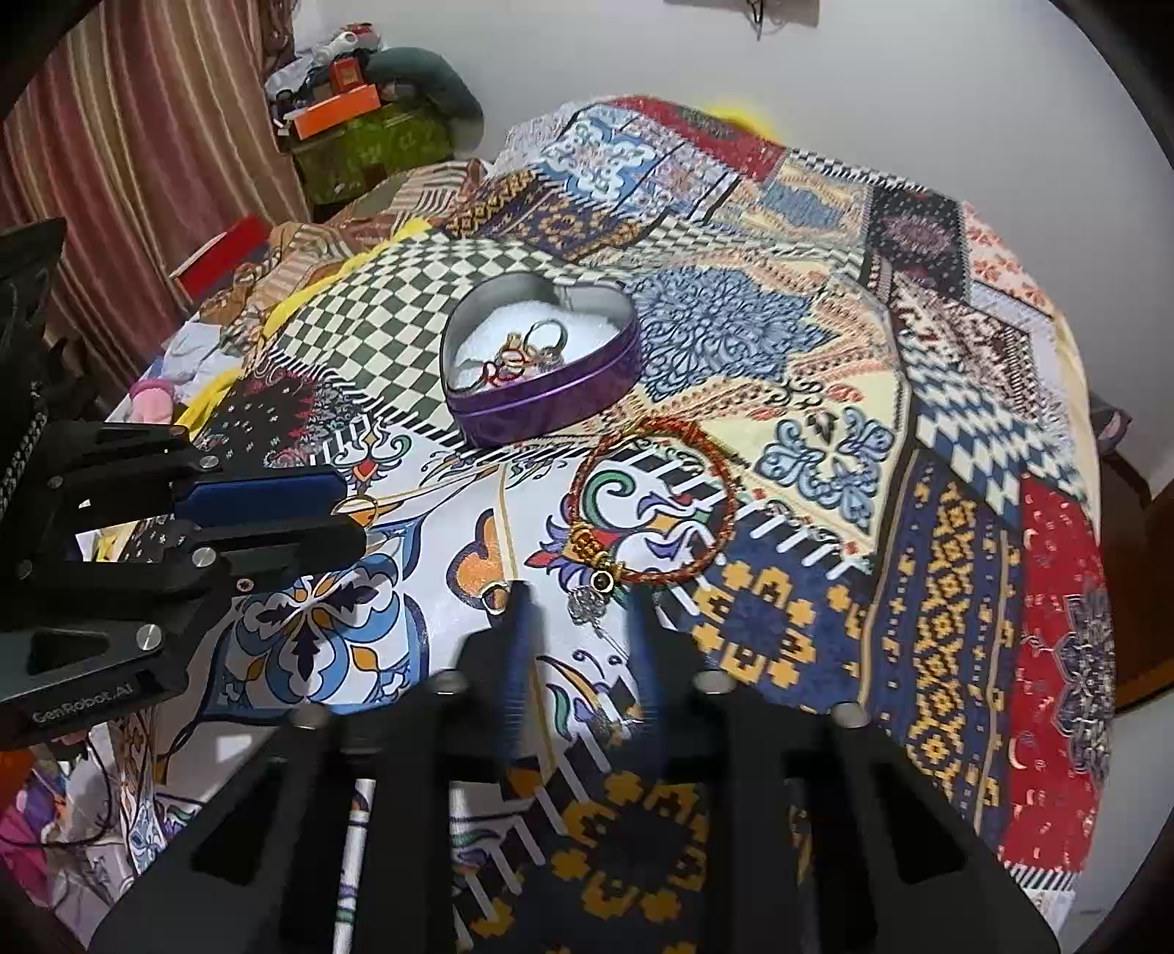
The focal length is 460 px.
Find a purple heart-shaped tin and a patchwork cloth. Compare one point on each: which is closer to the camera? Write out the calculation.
Purple heart-shaped tin: at (557, 410), depth: about 20.1 cm
Patchwork cloth: at (954, 551), depth: about 13.7 cm
Compare the depths: 13.7 < 20.1
Closer: patchwork cloth
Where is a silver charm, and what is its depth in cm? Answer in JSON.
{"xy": [587, 605], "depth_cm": 12.8}
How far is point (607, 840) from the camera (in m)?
0.085
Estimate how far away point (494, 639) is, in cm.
9.2
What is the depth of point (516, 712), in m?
0.074
